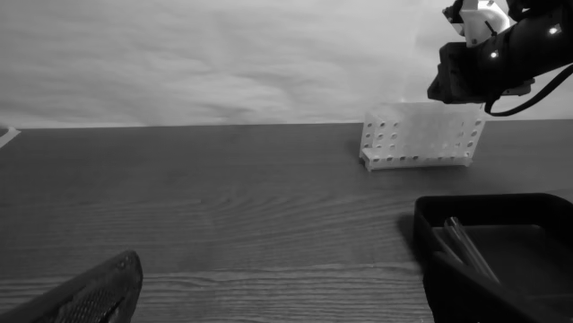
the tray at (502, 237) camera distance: 34.7 centimetres.
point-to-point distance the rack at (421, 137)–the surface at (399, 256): 21.0 centimetres.
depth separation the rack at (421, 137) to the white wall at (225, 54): 10.0 centimetres.
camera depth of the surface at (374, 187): 43.5 centimetres.
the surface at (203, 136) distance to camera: 58.3 centimetres.
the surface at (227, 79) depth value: 57.8 centimetres.
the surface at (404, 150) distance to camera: 46.1 centimetres.
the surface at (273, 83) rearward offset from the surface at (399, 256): 26.6 centimetres.
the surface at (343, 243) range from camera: 33.8 centimetres.
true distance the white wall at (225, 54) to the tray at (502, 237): 51.9 centimetres.
